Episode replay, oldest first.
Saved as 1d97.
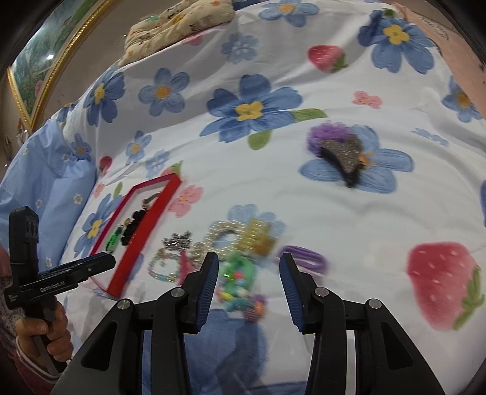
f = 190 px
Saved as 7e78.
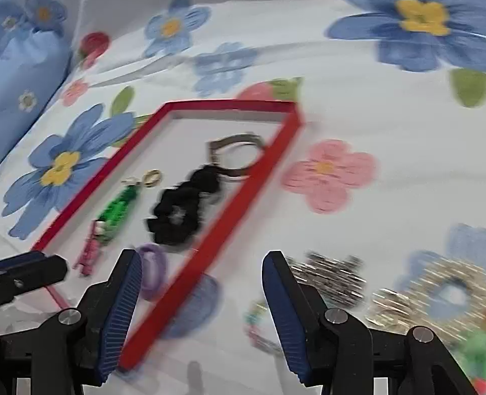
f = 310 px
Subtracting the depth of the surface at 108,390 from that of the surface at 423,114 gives 2.7 inches.
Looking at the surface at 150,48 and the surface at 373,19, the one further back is the surface at 150,48.
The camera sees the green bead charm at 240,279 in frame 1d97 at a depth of 7.1 inches.
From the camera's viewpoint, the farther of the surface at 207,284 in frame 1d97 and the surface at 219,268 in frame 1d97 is the surface at 219,268 in frame 1d97.
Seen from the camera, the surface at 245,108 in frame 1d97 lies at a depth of 18.2 inches.
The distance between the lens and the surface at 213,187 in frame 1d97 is 12.7 inches.
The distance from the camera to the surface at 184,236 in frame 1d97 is 10.9 inches.
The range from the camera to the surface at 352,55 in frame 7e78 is 13.2 inches.
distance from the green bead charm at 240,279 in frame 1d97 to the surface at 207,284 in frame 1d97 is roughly 3.8 inches
